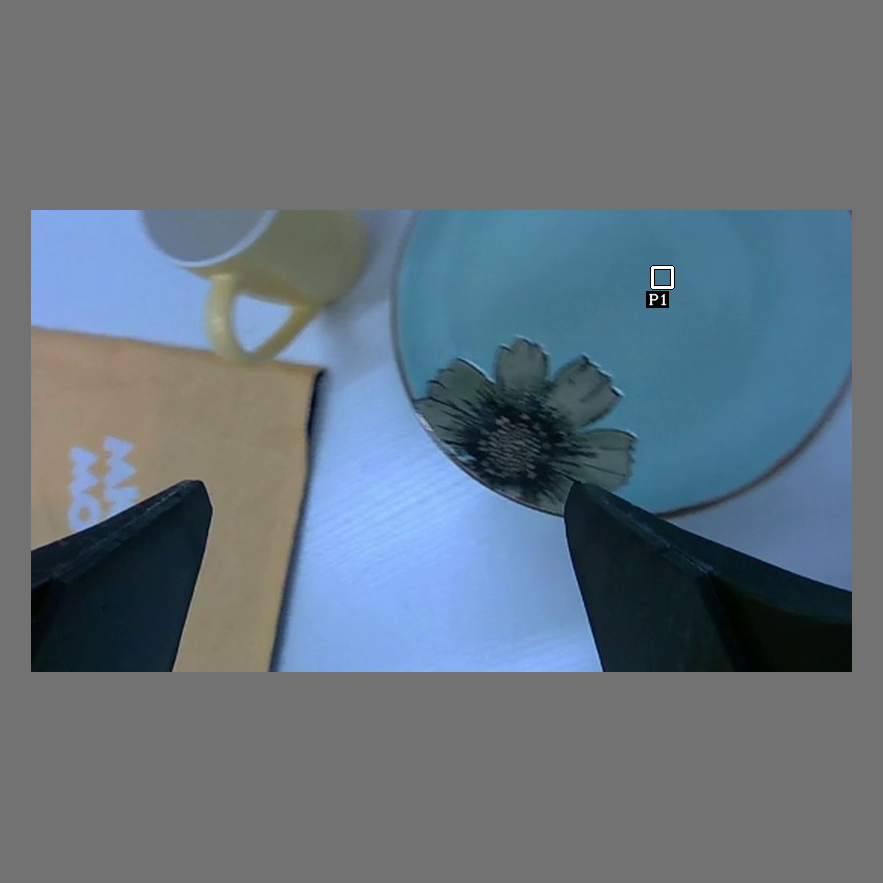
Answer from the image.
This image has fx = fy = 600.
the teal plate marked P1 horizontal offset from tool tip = right by 0.122 m
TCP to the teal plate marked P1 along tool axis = 0.135 m
